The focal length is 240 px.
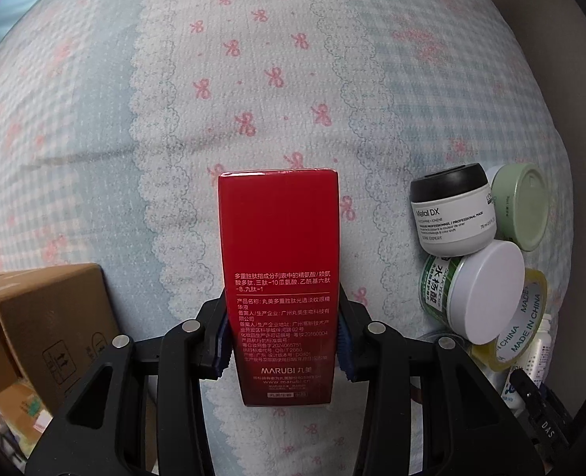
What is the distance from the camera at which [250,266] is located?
0.077 meters

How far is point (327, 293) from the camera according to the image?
8.0 centimetres

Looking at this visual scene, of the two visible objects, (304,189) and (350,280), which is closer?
(304,189)

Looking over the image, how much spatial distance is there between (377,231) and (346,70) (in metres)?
0.112

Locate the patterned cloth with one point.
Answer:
(245, 78)

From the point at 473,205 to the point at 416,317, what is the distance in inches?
3.73

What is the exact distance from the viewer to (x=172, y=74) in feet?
0.406

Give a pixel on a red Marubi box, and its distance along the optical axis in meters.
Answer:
(279, 263), 0.077 meters

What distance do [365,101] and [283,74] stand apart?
5.7 cm

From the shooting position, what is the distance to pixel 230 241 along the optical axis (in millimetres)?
76

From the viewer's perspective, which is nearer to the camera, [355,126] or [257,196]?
[257,196]

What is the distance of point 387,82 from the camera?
13.6cm

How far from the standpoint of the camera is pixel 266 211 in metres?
0.074

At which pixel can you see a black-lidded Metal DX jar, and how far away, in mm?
(452, 215), 110 mm

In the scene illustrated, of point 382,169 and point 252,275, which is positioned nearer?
point 252,275

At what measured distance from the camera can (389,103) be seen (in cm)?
13.8

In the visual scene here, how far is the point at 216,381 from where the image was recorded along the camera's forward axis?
153mm

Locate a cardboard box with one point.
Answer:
(29, 322)

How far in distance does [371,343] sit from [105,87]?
0.765 feet

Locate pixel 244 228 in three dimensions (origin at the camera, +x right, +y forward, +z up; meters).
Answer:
(-0.015, 0.075, 0.003)

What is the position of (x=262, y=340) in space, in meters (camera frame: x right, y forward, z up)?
(-0.011, 0.081, -0.037)
